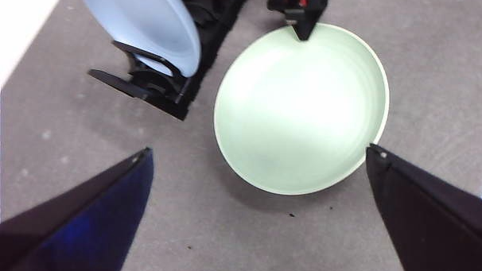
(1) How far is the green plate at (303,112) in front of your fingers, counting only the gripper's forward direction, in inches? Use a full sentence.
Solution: The approach-axis offset between the TCP and the green plate at (303,112) is 10.4 inches.
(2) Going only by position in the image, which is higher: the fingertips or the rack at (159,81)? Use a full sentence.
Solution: The rack at (159,81) is higher in the image.
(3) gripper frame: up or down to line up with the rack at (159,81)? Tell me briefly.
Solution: Shift down.
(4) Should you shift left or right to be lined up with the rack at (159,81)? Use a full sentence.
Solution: Relative to the end effector, the rack at (159,81) falls on the left.
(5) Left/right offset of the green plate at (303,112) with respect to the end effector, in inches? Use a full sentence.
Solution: Centering the tool tip on the green plate at (303,112) calls for a sideways translation of 1.9 inches to the right.
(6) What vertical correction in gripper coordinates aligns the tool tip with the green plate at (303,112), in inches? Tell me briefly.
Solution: It's 4.1 inches down in the gripper's frame.
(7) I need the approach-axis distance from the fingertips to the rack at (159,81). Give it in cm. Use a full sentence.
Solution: In the gripper's forward direction, the gap from the tips to the rack at (159,81) measures 35.5 centimetres.
